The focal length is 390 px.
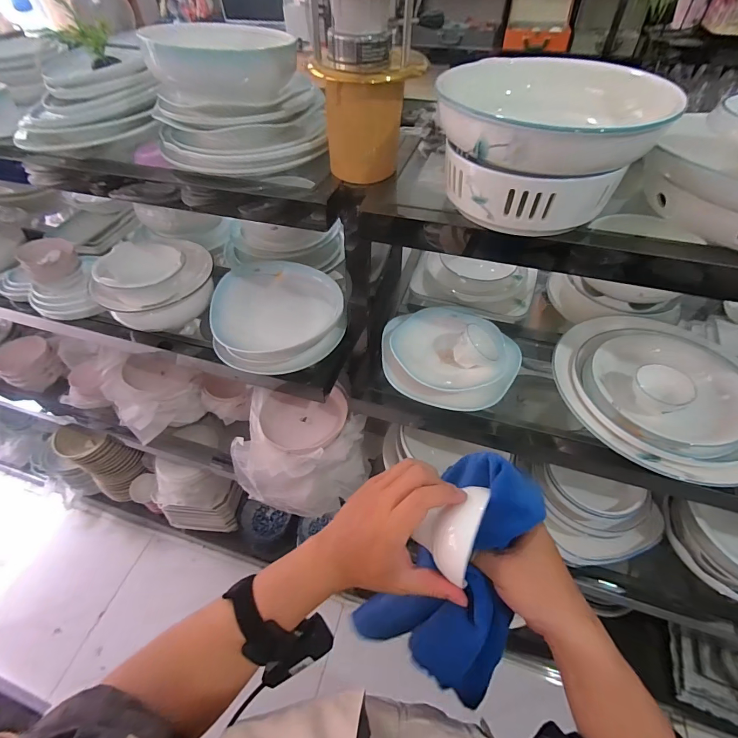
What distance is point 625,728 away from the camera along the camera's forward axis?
0.287 m

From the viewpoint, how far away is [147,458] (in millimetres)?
1432

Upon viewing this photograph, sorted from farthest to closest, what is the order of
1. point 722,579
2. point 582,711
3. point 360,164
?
point 722,579 → point 360,164 → point 582,711

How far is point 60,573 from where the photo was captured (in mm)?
1561

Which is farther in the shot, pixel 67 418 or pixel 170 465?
pixel 67 418

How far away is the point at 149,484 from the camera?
1433 millimetres

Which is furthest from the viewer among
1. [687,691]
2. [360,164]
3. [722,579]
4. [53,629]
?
[53,629]

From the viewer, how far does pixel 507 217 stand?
510mm

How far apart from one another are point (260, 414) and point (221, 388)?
0.251 meters

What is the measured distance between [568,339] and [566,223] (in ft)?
1.066

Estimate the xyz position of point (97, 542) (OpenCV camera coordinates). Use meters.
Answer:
(-1.149, 0.737, 1.631)

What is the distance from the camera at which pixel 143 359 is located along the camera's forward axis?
3.649ft

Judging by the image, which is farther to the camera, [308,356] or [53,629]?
[53,629]

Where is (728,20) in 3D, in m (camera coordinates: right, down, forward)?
(1.339, -1.299, 1.434)

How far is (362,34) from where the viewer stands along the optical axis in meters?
0.540

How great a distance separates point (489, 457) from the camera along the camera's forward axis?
0.371m

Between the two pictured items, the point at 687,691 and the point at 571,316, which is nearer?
the point at 571,316

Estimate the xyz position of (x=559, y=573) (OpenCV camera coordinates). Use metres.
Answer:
(0.164, 0.176, 0.332)

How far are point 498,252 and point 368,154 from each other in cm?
70.3

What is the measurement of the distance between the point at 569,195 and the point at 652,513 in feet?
2.511

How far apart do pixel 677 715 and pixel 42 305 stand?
210.1 cm

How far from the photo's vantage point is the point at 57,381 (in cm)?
130.9

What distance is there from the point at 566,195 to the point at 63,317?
45.98 inches
